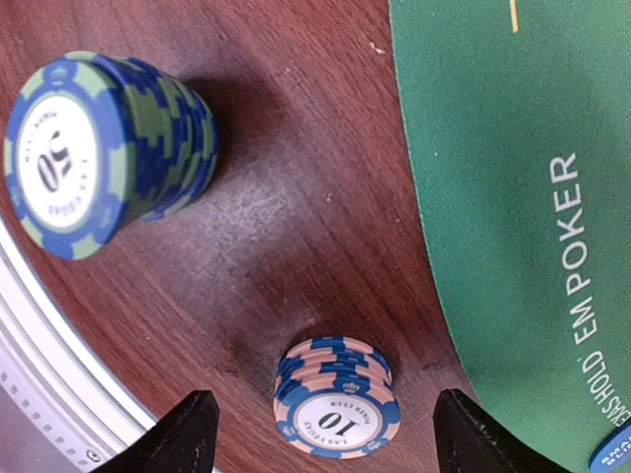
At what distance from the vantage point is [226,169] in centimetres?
9.2

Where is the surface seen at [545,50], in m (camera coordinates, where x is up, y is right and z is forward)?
(0.053, 0.065, 0.071)

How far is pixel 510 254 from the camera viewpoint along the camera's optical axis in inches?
3.50

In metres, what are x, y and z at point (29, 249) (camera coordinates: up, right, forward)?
(-0.007, -0.128, 0.108)

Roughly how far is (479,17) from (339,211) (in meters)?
0.069

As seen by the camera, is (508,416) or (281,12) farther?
(508,416)

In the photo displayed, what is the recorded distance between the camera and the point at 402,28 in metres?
0.075

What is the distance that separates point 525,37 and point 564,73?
0.053 feet

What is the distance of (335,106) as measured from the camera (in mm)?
84

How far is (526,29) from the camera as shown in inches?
2.75

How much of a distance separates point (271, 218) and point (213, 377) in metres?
0.067

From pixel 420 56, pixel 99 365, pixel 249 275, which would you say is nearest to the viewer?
pixel 420 56

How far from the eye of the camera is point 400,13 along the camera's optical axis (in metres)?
0.073

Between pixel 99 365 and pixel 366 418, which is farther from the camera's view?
pixel 99 365

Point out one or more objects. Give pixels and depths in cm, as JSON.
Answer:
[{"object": "green mat", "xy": [513, 197], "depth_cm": 8.4}]

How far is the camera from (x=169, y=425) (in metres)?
0.069

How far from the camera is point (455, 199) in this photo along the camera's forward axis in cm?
8.6

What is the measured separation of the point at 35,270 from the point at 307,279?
0.124 meters
